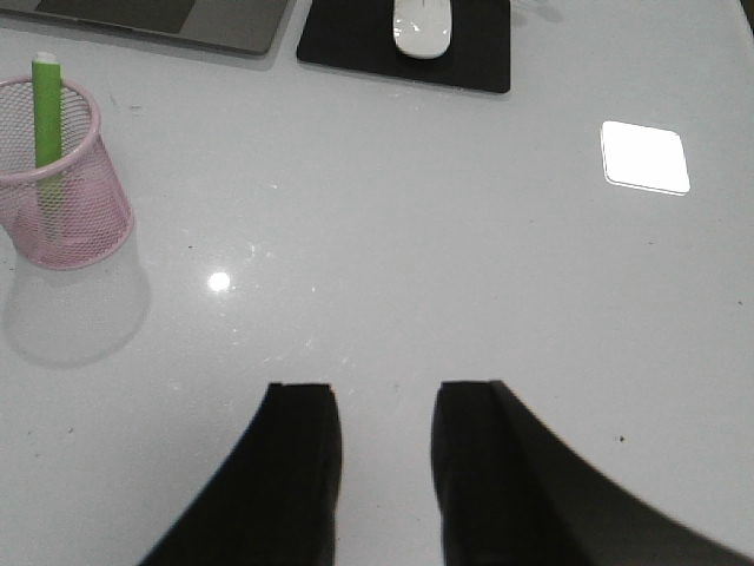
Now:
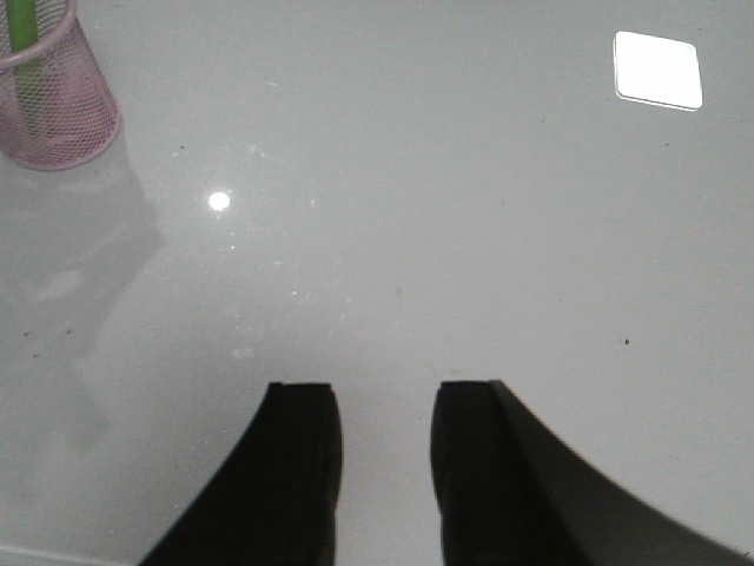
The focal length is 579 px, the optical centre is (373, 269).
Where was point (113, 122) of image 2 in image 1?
[126, 224]
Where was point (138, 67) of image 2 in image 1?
[151, 170]
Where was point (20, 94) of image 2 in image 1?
[39, 204]
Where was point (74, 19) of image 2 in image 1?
[97, 135]
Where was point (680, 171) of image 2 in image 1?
[673, 254]
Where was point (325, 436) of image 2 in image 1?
on the gripper
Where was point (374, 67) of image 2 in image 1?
[373, 163]
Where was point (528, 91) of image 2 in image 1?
[521, 181]
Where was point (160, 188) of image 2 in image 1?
[170, 284]
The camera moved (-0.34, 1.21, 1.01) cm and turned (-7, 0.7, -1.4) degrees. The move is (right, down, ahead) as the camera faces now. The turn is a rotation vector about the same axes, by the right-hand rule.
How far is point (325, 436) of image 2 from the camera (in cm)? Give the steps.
In image 1: it moves with the camera, so can't triangulate
Depth by eye ≈ 8.9 cm
